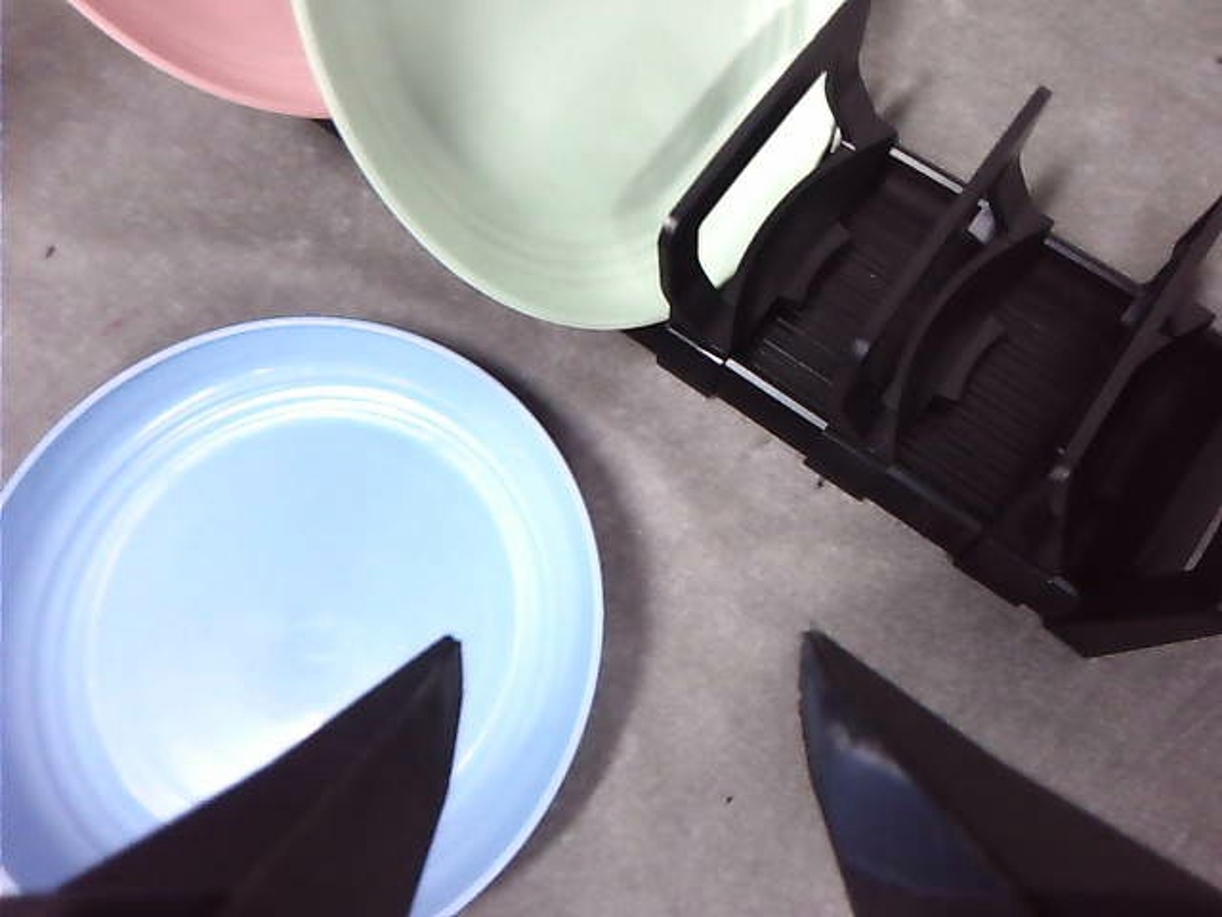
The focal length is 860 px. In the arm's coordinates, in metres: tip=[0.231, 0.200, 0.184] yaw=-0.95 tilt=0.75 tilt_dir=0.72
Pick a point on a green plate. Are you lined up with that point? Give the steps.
Green plate: pixel (556, 134)
Going straight down, the gripper lands at: (669, 735)
Gap right in the image ≈ -0.033 m
Gap up in the image ≈ 0.177 m
Image right, in the arm's axes = (cos(yaw), sin(yaw)) = (cos(-0.95), sin(-0.95)) = (0.582, -0.813)
Image up, in the arm's axes = (-sin(yaw), cos(yaw)) = (0.813, 0.582)
Move = gap right × image right + gap up × image up = -0.033 × (0.582, -0.813) + 0.177 × (0.813, 0.582) = (0.125, 0.130) m
New position = tip + move = (0.231, 0.200) + (0.125, 0.130) = (0.356, 0.330) m
Distance to move = √(0.125² + 0.130²) = 0.180 m
Lined up (within 0.02 m)? 0.180 ≥ 0.02, so no
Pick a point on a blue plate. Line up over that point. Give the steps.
Blue plate: pixel (289, 575)
Going straight down, the gripper lands at: (669, 735)
Gap right in the image ≈ -0.124 m
Gap up in the image ≈ 0.048 m
Image right, in the arm's axes = (cos(yaw), sin(yaw)) = (cos(-0.95), sin(-0.95)) = (0.582, -0.813)
Image up, in the arm's axes = (-sin(yaw), cos(yaw)) = (0.813, 0.582)
Move = gap right × image right + gap up × image up = -0.124 × (0.582, -0.813) + 0.048 × (0.813, 0.582) = (-0.033, 0.129) m
New position = tip + move = (0.231, 0.200) + (-0.033, 0.129) = (0.198, 0.329) m
Distance to move = √((-0.033)² + 0.129²) = 0.133 m
Lined up before the move (within 0.02 m)? 0.133 ≥ 0.02, so no
